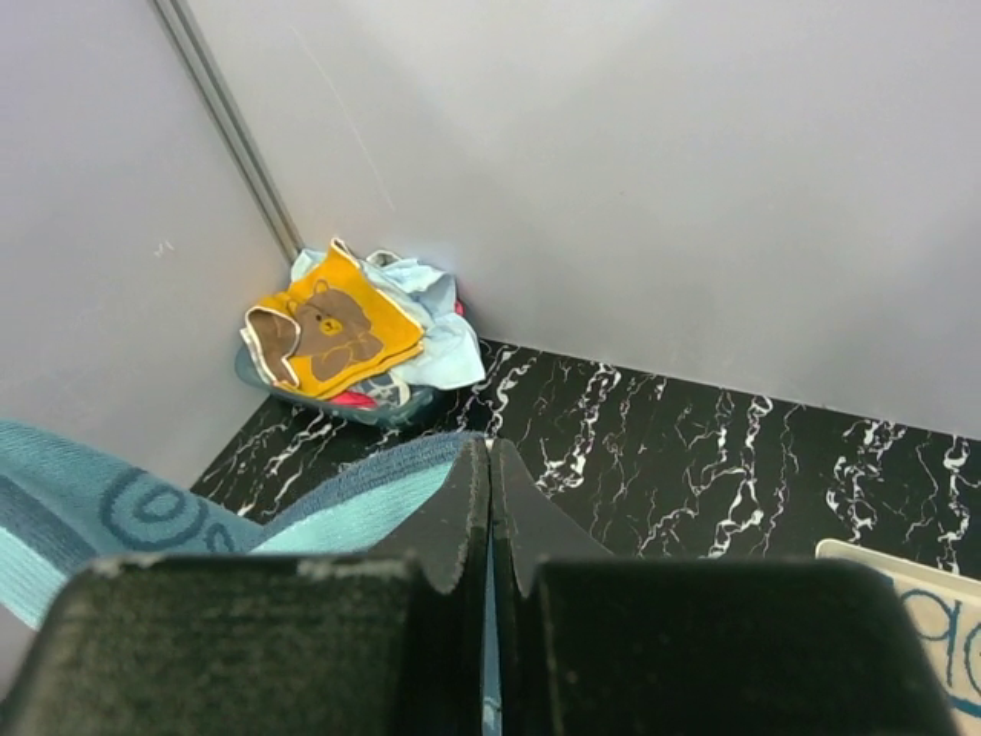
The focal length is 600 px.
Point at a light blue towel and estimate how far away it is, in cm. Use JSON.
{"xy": [448, 364], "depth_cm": 82.6}
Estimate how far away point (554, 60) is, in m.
0.596
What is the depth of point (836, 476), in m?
0.708
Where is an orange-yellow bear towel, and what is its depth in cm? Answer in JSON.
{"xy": [328, 333], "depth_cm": 96.1}
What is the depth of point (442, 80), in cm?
66.7
